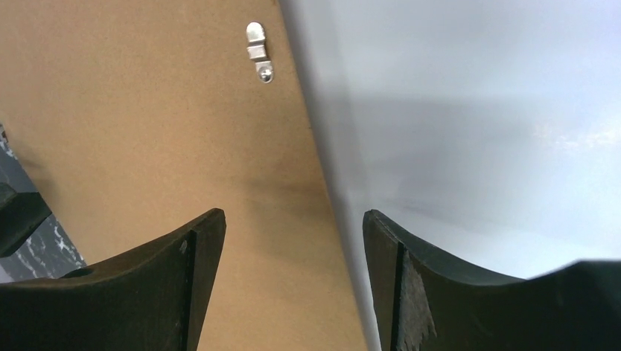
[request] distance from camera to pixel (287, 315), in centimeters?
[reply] 21.9
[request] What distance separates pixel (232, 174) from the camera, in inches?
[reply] 7.1
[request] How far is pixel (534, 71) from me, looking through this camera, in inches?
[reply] 4.7
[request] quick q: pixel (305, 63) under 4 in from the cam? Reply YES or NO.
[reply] NO
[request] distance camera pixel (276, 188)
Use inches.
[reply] 6.7
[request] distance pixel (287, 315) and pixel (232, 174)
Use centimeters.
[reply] 10.8
